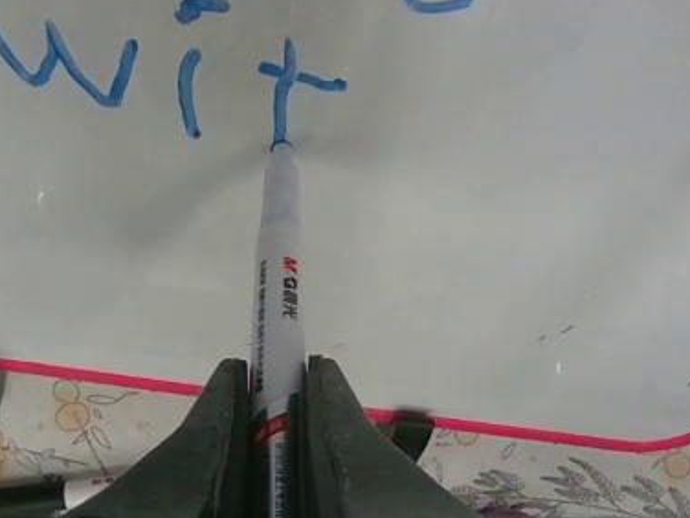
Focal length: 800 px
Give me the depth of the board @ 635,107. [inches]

approximately 7.0 in

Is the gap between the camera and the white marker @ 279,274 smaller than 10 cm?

no

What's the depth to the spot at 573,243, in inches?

approximately 8.3 in

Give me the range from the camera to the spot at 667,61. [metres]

approximately 0.169 m

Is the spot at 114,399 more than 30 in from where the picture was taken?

no

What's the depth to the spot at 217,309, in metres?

approximately 0.237 m

